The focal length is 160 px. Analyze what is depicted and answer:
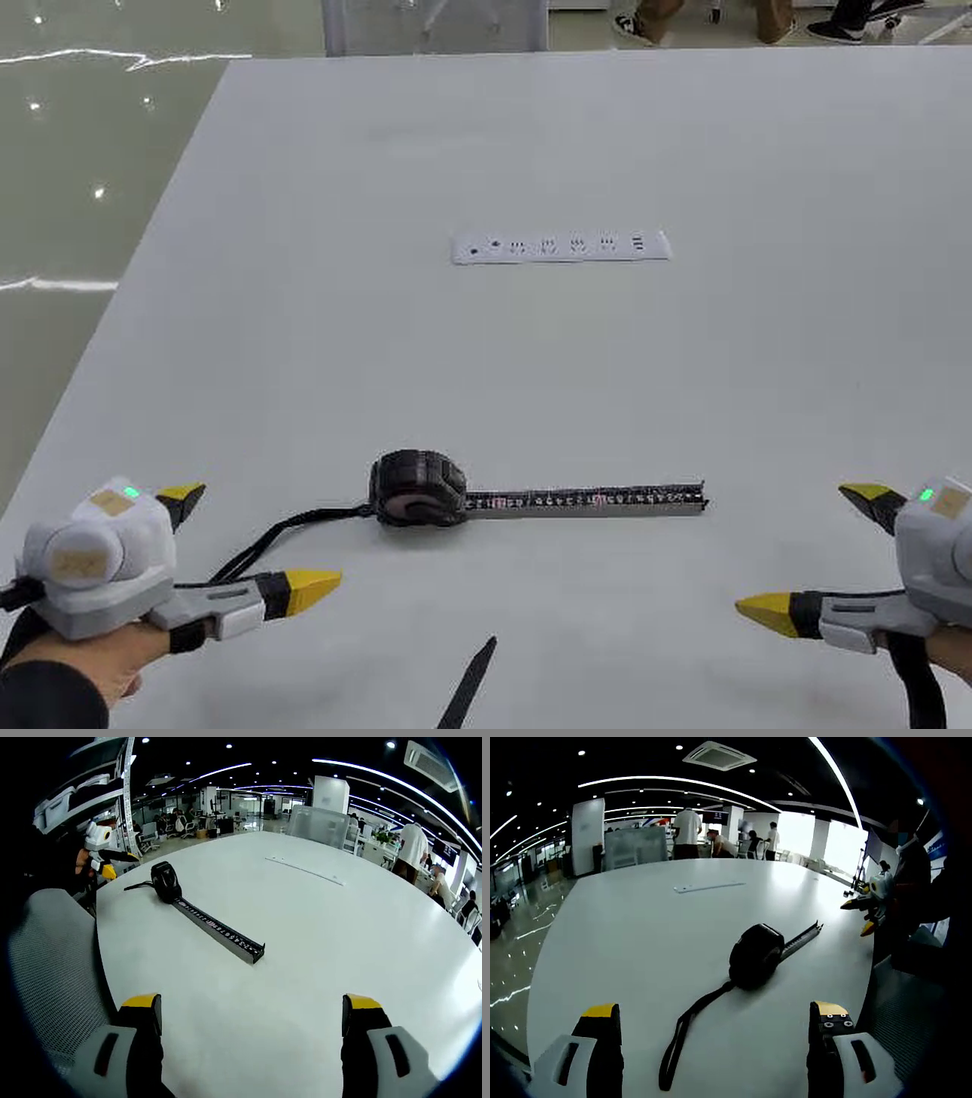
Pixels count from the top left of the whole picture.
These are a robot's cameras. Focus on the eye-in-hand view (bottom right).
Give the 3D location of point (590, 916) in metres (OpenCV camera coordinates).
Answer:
(-0.369, -0.029, 0.330)

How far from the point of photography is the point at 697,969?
0.817 feet

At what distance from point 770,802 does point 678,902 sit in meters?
6.606

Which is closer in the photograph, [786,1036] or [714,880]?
[786,1036]

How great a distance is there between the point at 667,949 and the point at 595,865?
3133 mm

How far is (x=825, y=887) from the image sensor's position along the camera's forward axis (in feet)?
3.133

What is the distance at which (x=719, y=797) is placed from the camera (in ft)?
14.001

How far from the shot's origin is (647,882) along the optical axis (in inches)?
22.70

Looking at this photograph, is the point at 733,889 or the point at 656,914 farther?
the point at 733,889

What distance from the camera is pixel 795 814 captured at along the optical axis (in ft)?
14.988

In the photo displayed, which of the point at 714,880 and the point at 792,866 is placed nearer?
the point at 714,880

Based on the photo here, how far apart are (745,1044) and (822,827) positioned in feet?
20.930

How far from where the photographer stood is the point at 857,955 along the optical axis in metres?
0.319

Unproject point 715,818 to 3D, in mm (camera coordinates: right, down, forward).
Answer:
(-188, -2628, 3163)

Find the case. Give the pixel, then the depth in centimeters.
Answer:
(755, 955), 20.6 centimeters

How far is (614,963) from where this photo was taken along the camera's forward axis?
8.93 inches

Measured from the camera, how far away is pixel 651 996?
0.195 metres

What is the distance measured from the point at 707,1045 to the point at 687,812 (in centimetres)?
296.1
